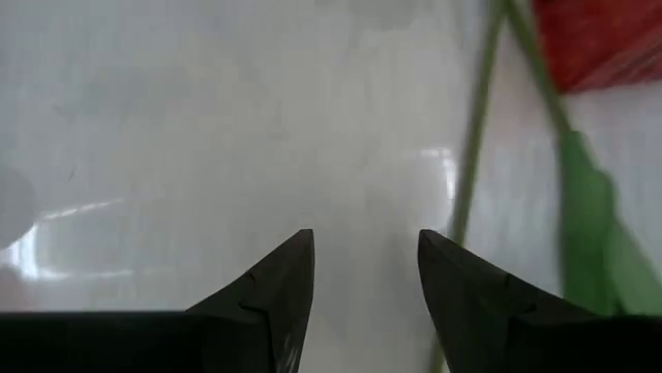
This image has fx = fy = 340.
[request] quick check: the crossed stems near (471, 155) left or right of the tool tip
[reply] Right.
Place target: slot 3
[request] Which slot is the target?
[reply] Slot 3
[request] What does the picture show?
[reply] A dark two-fingered gripper is over a shiny pale surface, with green stems, a leaf-like shape and part of a red object on the right.
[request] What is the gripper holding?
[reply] It doesn't appear to be holding anything, as the gap between its fingers is empty.
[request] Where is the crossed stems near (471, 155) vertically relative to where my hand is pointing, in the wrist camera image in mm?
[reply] Up 20 mm.
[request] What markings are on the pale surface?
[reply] It has bright, glossy streaks of reflected light.
